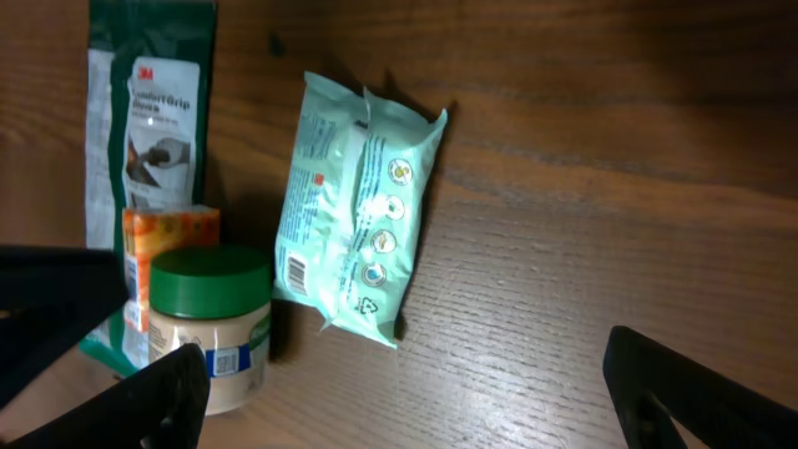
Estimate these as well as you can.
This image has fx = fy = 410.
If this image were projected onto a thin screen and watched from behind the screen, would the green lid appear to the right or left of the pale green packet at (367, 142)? Right.
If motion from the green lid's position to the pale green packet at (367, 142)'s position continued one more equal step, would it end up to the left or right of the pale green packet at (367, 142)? Right.
